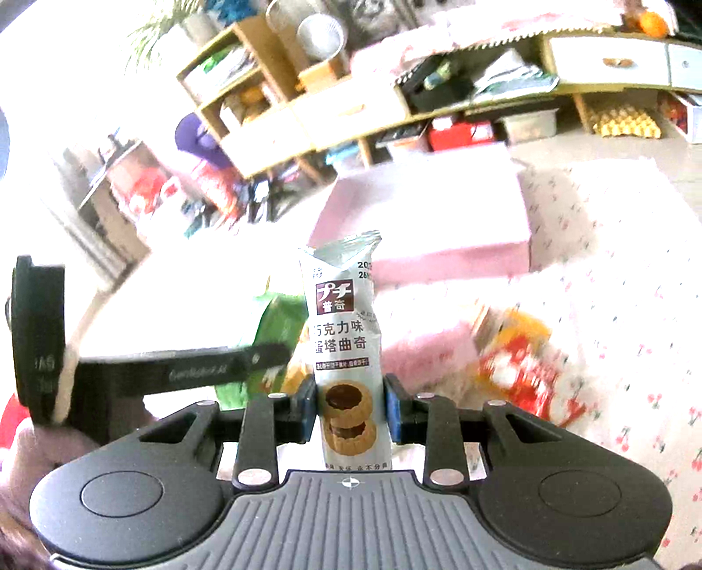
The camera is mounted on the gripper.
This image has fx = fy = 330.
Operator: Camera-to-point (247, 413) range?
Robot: Around 82 mm.
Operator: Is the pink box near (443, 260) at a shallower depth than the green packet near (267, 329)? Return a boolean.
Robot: false
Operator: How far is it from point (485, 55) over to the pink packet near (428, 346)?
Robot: 1101 mm or so.
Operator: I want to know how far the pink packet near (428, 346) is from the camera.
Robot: Maybe 226 mm.
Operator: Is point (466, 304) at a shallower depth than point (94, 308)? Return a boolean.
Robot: true
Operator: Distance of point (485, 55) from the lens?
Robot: Looks like 795 mm.
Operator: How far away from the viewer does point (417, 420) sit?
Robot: Roughly 91 mm.
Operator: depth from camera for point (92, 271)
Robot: Roughly 1907 mm from the viewpoint.
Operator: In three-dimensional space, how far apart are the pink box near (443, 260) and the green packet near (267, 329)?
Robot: I get 174 mm.
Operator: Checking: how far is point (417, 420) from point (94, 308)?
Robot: 2869 mm
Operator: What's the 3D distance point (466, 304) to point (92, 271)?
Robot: My estimate is 2649 mm.
